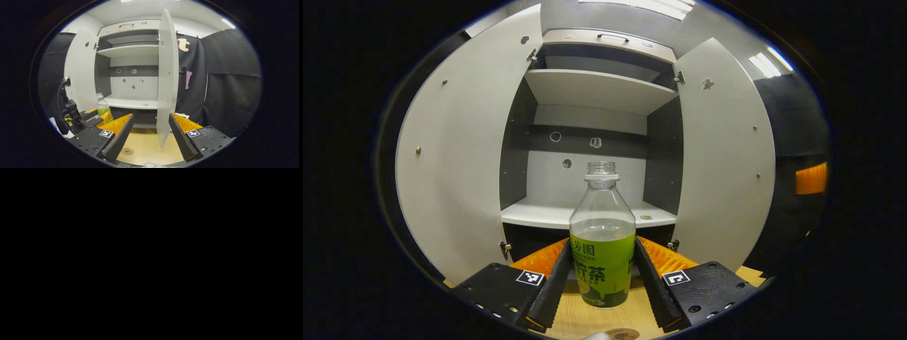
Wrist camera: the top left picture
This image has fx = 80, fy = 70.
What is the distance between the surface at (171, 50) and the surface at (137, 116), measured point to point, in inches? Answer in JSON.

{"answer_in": 25.4}

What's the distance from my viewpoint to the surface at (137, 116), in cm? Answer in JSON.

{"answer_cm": 62.6}

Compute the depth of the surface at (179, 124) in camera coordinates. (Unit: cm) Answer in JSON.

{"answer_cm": 9.9}

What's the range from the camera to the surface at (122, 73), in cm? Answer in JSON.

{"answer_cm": 63.0}

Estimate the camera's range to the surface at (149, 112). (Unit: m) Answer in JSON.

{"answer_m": 0.676}

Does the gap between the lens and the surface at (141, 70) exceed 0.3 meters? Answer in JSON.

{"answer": true}

